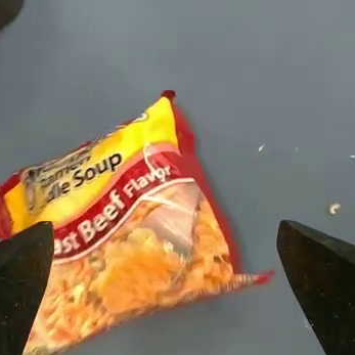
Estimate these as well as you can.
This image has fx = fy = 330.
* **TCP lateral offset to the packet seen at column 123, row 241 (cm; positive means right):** -2
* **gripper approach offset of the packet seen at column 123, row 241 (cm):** 4
